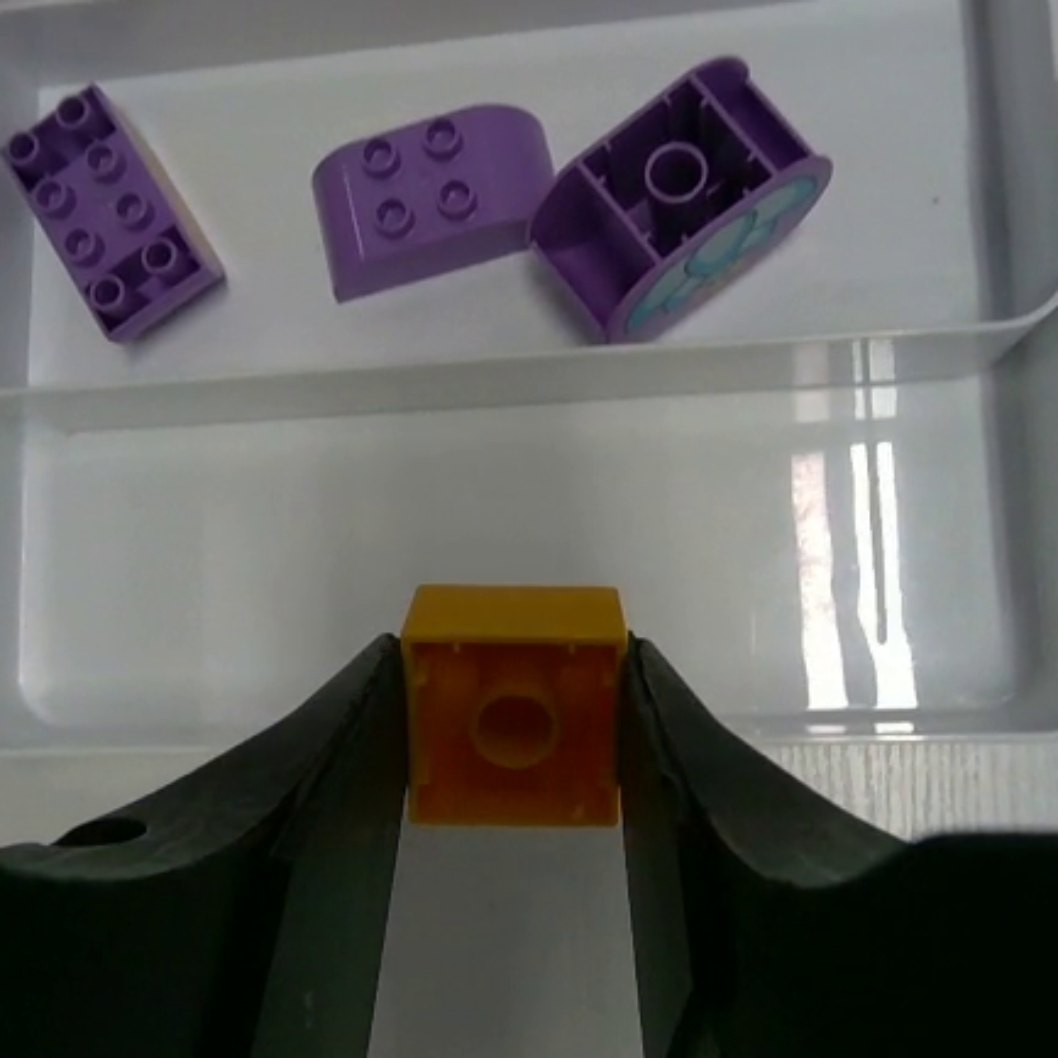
Operator: To push the purple brick @ (x=436, y=196) away from the purple lego @ (x=120, y=228), which side of the purple brick @ (x=436, y=196) does my hand go on, right or left, from the camera's view?
Options: right | left
Robot: left
Operator: Would the white tray @ (x=858, y=550) get closer to the centre if the camera's view shifted left?
Options: yes | no
Robot: no
Operator: If the photo were cut along a vertical line running between the purple brick @ (x=436, y=196) and the purple lego @ (x=120, y=228), which piece would hold the purple lego @ (x=120, y=228), the right or left one?
Options: right | left
Robot: left
Operator: If a torch held at the camera lights two identical objects, which ends up lit more weakly, the purple brick @ (x=436, y=196) or the orange lego @ (x=511, y=663)?
Options: the purple brick | the orange lego
Robot: the purple brick
